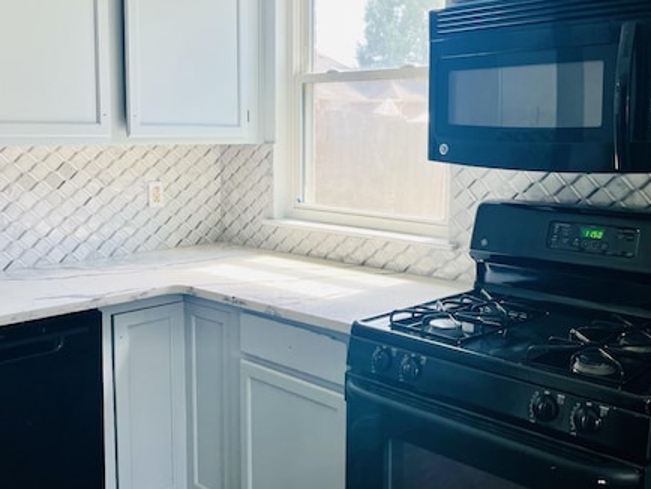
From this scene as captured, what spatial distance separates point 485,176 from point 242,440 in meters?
1.11

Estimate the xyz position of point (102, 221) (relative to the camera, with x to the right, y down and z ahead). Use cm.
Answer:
(-85, -9, 282)

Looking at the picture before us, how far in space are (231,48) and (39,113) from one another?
82 centimetres

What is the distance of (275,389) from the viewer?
218 cm

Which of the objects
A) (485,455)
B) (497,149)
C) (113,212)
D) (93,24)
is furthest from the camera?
(113,212)

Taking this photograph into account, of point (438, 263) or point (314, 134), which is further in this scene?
point (314, 134)

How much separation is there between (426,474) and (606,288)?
672mm

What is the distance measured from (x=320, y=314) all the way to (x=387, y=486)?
464 mm

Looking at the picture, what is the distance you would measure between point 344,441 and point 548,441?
700mm

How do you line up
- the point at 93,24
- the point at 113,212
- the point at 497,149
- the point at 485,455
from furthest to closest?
the point at 113,212 > the point at 93,24 > the point at 497,149 > the point at 485,455

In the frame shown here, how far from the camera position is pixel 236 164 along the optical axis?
10.3 feet

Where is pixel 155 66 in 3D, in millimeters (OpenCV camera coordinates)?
(-591, -618, 2537)

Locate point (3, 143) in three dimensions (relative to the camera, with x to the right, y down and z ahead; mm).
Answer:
(-955, -302, 2196)

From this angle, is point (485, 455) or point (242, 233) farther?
point (242, 233)

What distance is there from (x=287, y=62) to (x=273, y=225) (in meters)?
0.67

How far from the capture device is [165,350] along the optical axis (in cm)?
245

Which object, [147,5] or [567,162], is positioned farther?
[147,5]

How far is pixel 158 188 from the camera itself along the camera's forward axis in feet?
9.75

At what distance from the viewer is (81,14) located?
7.60 feet

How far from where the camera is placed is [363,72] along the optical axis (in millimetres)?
2705

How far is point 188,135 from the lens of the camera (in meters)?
2.68

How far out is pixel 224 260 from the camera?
279cm

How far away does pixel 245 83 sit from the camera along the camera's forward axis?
9.38 feet
